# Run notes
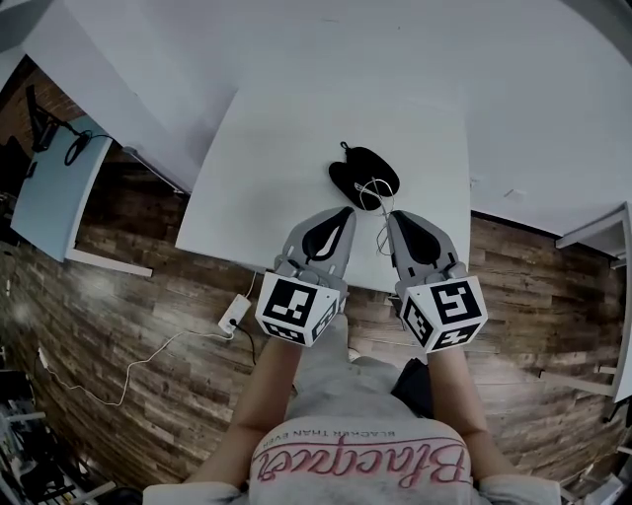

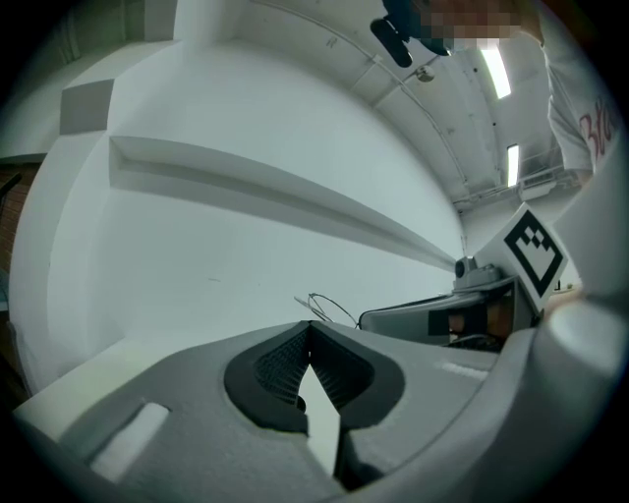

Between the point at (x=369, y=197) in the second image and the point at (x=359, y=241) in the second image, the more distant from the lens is the point at (x=359, y=241) in the second image.
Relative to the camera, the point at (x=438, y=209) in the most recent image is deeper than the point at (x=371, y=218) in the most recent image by 80.9 centimeters.
